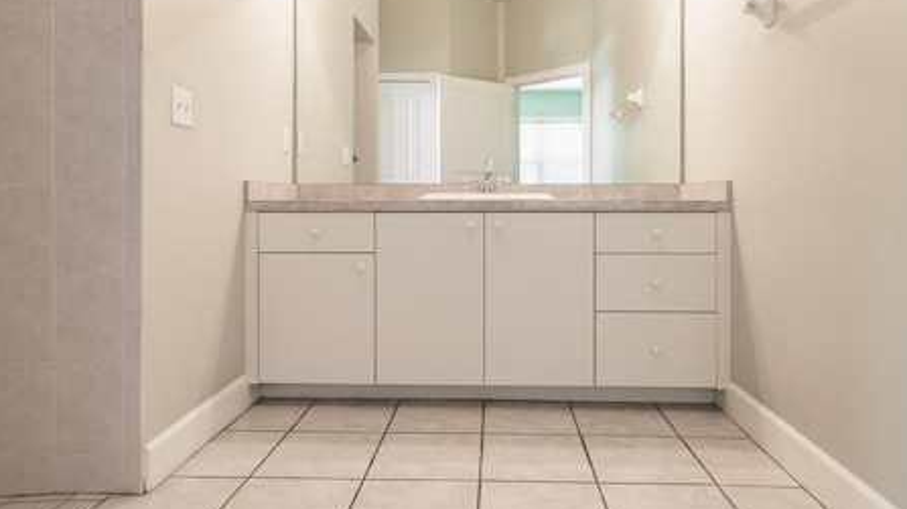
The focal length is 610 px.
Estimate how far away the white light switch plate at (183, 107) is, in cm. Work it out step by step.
Endpoints: (182, 87), (182, 127)
Actual size ≈ 11.3 cm
Size in pixels = 127 - 87 = 40 px
Distance from the camera = focal length · actual size / size in pixels = 610 · 11.3 / 40 = 172.3 cm
